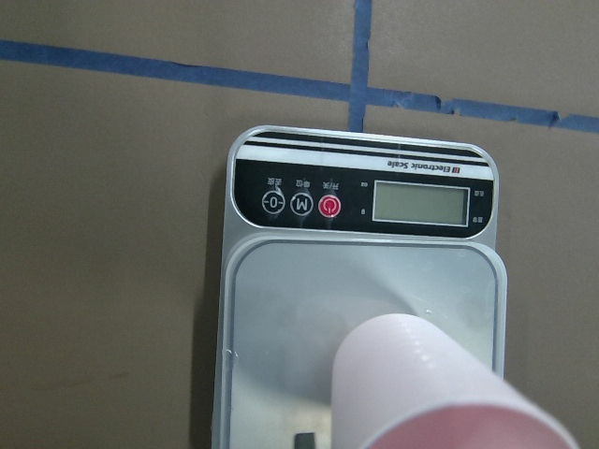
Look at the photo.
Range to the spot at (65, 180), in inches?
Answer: about 8.8in
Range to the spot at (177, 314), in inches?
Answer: about 9.1in
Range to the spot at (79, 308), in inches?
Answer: about 8.8in
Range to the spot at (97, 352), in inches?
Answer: about 8.9in
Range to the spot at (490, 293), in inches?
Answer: about 8.9in
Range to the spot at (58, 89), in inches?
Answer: about 8.7in
